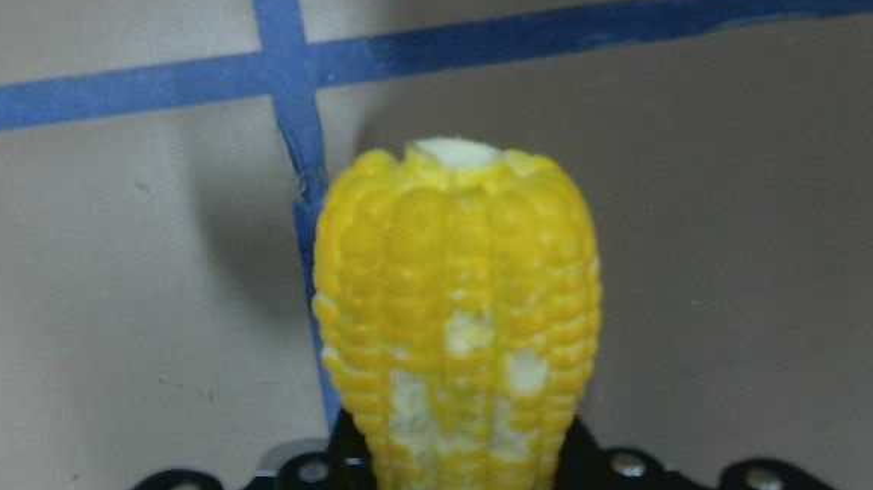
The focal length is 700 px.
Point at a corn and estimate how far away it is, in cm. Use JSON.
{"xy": [457, 304], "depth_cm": 10.5}
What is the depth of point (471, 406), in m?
0.110
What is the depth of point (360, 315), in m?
0.109
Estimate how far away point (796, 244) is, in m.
0.170
